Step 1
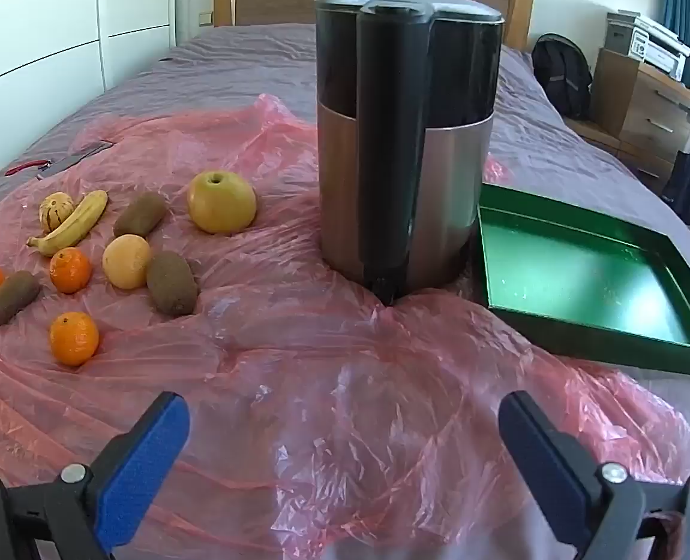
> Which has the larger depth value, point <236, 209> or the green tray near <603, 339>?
point <236, 209>
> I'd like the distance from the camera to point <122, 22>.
108.3 cm
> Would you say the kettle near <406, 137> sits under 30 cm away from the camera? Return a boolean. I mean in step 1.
true
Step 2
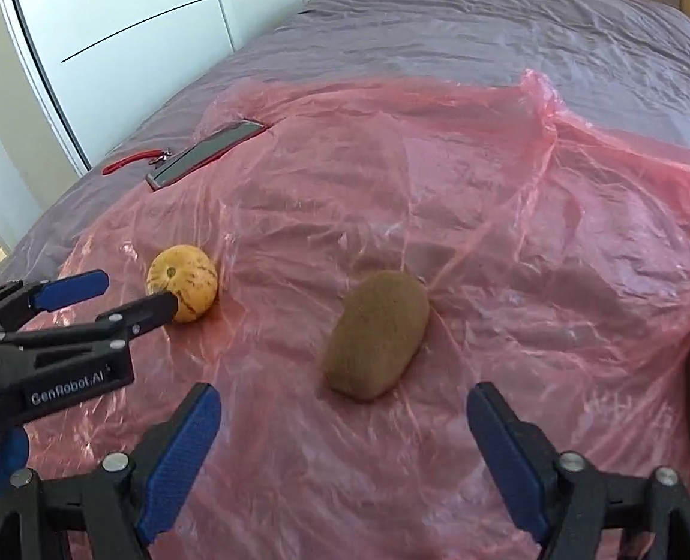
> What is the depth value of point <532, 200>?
21.8 cm
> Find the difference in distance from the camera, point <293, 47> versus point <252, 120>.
21.7 cm
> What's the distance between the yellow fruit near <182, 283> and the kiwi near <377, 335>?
13.5 cm
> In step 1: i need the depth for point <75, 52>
88.7 cm
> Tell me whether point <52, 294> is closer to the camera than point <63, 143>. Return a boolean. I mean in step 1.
true
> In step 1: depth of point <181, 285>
27.8 cm
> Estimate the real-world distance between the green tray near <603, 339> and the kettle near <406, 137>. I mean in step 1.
21.6 cm
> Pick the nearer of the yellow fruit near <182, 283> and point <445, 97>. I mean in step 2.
the yellow fruit near <182, 283>
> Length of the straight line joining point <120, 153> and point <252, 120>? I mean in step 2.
23.0 cm
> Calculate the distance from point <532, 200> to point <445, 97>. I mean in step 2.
15.9 cm
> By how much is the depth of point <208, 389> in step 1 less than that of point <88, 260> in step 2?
7.2 cm
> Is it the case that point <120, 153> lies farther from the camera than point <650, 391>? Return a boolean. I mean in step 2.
true
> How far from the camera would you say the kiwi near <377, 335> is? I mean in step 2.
17.5 cm
